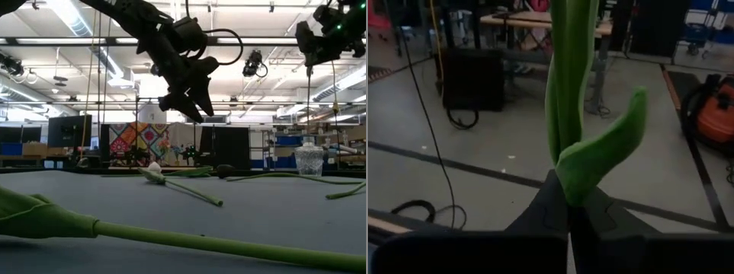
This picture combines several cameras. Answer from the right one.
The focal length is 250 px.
### Along the viewing direction, how far away is pixel column 624, row 196 in centimetres?
169 centimetres

### Tell me which of pixel column 520, row 116 and pixel column 424, row 132 sits nearer to the lens.
Pixel column 424, row 132

### Estimate, in the real 3D scene, the distance from pixel column 624, row 196 to pixel column 520, row 116. Give it in centimetres.
129 centimetres

### Compare the depth of pixel column 375, row 197 and pixel column 626, row 67. Which is farther?
Pixel column 626, row 67

### depth of pixel column 692, row 217
Give it in centimetres.
157 centimetres

### How far is pixel column 710, row 31 from me, looking through this camera in centimetres?
442 centimetres

